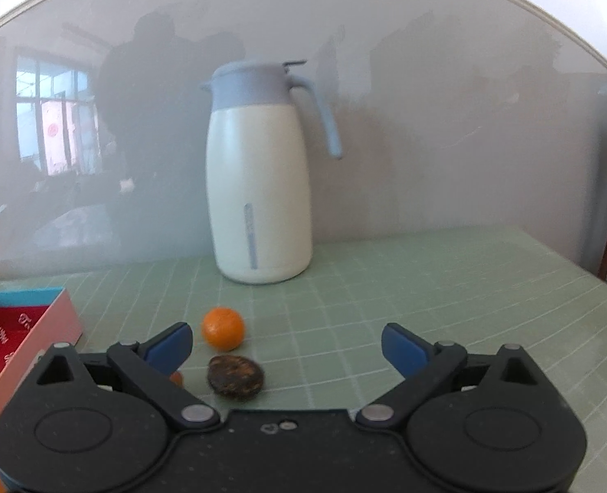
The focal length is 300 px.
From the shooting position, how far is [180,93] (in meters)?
0.37

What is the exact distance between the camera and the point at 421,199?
0.49m

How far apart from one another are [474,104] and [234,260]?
1.600 ft

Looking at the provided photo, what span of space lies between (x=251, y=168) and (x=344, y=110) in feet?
0.66

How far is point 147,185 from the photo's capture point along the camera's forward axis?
40.8 centimetres

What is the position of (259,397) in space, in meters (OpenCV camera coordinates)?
(-0.032, 0.110, 0.201)

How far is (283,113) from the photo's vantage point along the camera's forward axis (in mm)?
309

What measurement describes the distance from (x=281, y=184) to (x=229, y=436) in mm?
295

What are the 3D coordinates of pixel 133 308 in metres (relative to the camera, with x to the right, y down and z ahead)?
(-0.195, 0.071, 0.308)

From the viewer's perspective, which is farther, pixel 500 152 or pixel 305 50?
pixel 500 152

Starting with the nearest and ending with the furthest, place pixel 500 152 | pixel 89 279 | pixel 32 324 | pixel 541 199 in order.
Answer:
pixel 32 324 < pixel 89 279 < pixel 500 152 < pixel 541 199

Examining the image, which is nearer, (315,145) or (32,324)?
(32,324)

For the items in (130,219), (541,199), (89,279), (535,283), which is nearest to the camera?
(535,283)

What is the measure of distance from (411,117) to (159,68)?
39.4cm

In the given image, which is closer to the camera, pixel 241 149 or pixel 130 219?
pixel 241 149

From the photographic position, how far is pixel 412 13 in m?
0.37

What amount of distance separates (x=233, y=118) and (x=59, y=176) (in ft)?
1.08

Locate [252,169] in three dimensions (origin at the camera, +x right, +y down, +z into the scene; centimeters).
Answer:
(-5.3, -8.1, 31.1)

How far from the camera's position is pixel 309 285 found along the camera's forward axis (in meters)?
0.35

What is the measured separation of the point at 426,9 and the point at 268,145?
398 mm

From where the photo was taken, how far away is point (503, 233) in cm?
48.3

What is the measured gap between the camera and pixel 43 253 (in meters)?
0.40

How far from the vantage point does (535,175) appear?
0.52 m
